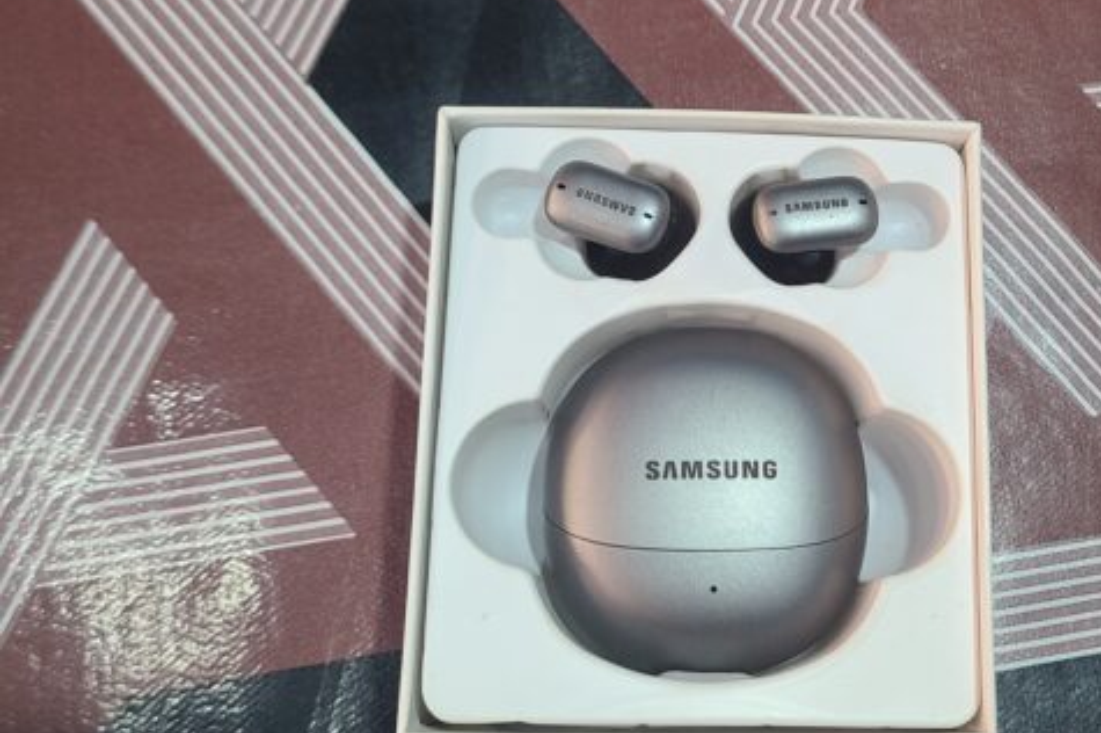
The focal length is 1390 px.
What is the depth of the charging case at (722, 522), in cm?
23.6
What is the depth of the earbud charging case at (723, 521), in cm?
23.6
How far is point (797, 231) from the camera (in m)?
0.242
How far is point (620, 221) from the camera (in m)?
0.241
